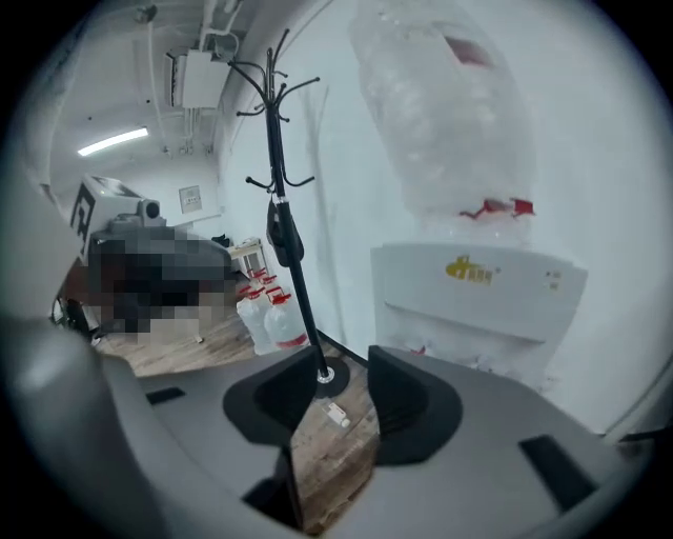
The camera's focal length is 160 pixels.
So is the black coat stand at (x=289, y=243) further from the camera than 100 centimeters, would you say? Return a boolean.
False
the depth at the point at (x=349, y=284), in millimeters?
767
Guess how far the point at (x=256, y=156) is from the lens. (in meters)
1.150
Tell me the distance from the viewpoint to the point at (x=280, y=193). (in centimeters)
55.6
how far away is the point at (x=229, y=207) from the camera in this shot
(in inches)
95.7
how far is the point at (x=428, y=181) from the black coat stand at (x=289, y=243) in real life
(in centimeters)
52.1
